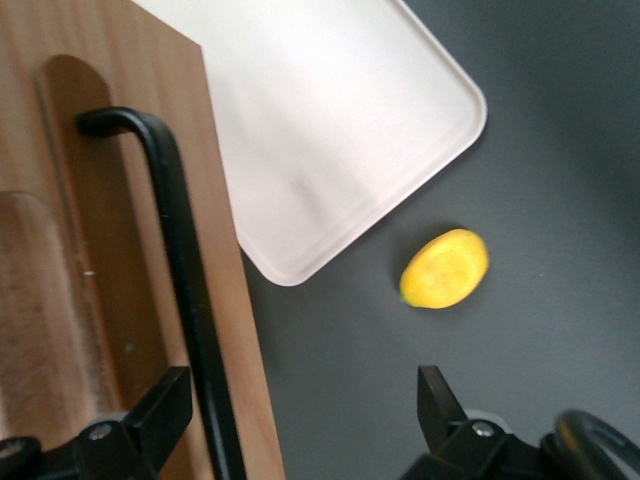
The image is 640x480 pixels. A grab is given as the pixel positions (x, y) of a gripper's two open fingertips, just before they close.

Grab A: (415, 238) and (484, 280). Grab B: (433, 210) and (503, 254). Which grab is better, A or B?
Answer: A

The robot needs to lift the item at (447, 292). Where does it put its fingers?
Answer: [[412, 239], [473, 296]]

